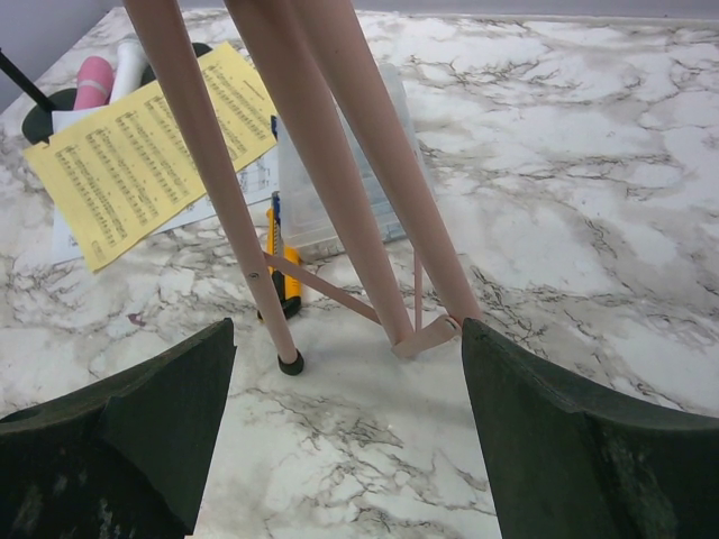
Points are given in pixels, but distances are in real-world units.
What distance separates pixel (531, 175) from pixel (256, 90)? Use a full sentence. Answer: Measured point to point, pixel (531, 175) and pixel (256, 90) are 14.2 in apart.
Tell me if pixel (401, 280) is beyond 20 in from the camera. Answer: no
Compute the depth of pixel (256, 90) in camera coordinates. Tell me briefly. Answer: Pixel (256, 90) sits 22.1 in from the camera.
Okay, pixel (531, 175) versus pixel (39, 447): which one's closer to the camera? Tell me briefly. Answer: Depth-wise, of pixel (531, 175) and pixel (39, 447), the nearer is pixel (39, 447).
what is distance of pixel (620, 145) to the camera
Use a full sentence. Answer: The distance from the camera to pixel (620, 145) comes out to 15.7 in.
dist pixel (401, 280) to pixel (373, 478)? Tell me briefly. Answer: The Euclidean distance from pixel (401, 280) to pixel (373, 478) measures 6.3 in.
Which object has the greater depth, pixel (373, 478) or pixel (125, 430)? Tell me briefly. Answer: For pixel (373, 478) versus pixel (125, 430), the deeper object is pixel (373, 478).
